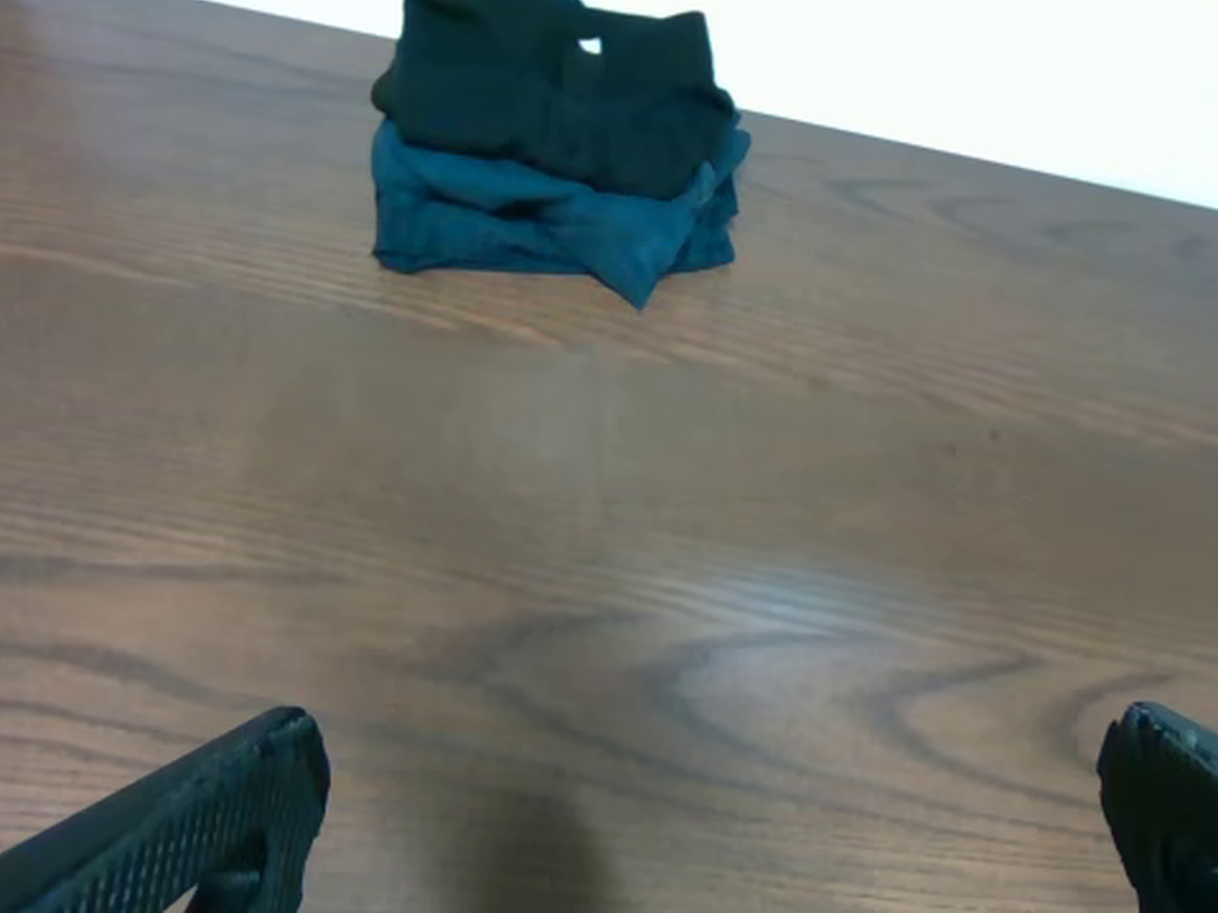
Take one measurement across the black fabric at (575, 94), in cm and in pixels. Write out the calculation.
Real span ≈ 22.6 cm
Edge pixels: (385, 74), (734, 112)
Apparent span = √((734 - 385)² + (112 - 74)²) = 351 px
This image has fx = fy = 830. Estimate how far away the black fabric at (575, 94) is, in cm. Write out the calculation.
Distance = focal length · real span / apparent span = 830 · 22.6 / 351 = 53.4 cm
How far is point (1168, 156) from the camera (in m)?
0.77
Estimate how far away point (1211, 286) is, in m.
0.72
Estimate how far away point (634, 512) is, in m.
0.46
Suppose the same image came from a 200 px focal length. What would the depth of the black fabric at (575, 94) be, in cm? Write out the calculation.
Distance = focal length · real span / apparent span = 200 · 22.6 / 351 = 12.9 cm
